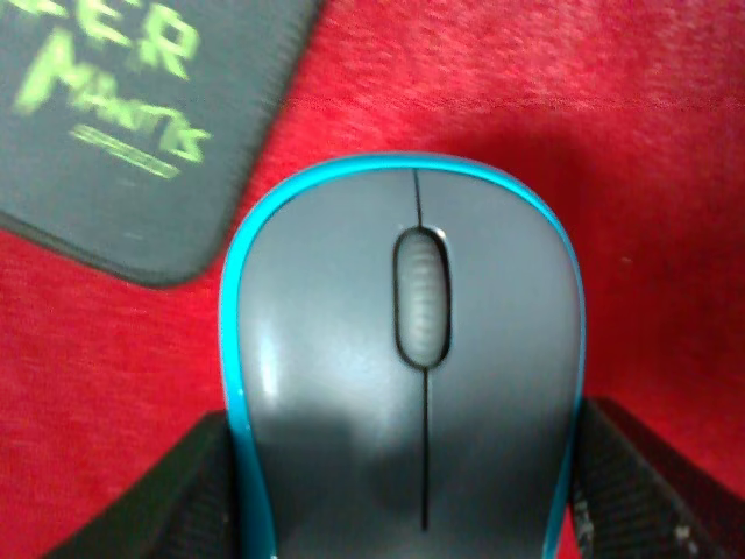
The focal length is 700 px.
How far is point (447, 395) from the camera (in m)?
0.093
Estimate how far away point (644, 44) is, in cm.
16.6
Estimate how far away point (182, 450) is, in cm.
8.8
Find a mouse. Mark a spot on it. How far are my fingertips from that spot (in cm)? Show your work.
Where the fingertips would meet: at (399, 455), depth ≈ 12.4 cm
Mouse: at (402, 297), depth ≈ 9.3 cm
Ahead = object depth - fingertip depth = 9.3 - 12.4 = -3.1 cm
Right of the fingertips ≈ 0.0 cm
Down from the fingertips ≈ -2.8 cm
Straight-line distance = sqrt(ahead^2 + right^2 + down^2) = sqrt((-3.1)^2 + 0.0^2 + (-2.8)^2) = 4.2 cm
